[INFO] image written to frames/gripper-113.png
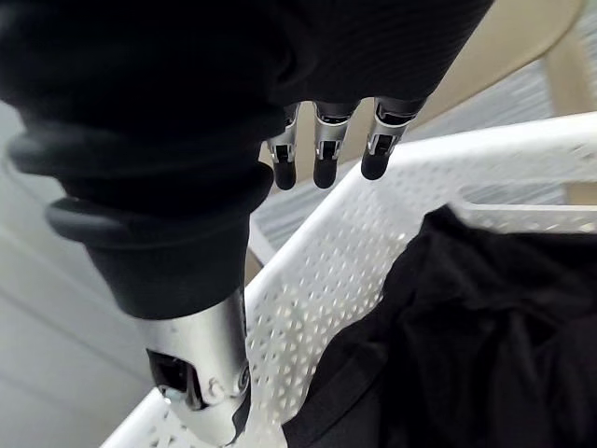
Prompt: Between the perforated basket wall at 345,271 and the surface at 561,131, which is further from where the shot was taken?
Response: perforated basket wall at 345,271

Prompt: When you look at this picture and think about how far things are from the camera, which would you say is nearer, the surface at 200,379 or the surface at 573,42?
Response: surface at 200,379

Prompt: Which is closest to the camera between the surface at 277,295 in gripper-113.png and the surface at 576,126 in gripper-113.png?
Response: surface at 576,126 in gripper-113.png

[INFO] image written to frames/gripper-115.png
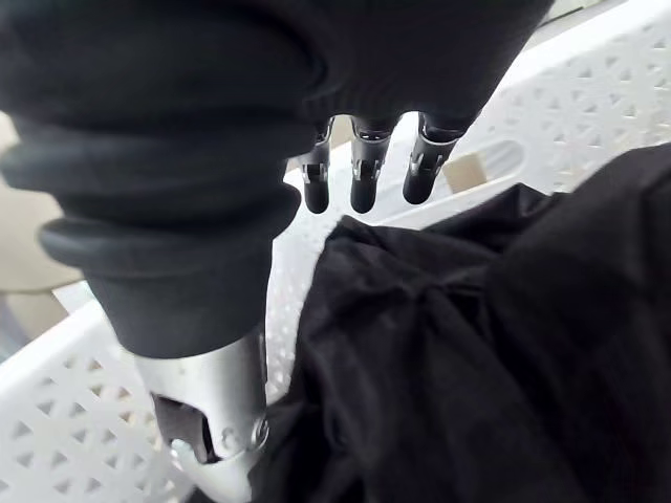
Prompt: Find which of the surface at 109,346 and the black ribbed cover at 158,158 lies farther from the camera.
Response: surface at 109,346

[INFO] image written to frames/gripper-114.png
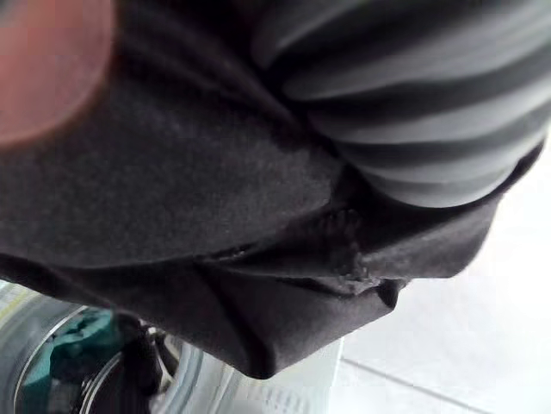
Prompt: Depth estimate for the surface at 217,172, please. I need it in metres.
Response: 0.062

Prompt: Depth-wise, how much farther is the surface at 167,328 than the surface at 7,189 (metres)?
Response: 0.029

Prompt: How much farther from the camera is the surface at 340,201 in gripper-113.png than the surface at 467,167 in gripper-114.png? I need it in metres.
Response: 0.178

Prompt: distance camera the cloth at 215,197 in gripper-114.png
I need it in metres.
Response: 0.065

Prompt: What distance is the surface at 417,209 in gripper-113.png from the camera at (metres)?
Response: 0.230

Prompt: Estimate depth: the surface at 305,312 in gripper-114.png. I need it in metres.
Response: 0.096

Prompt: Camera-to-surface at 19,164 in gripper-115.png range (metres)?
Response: 0.044

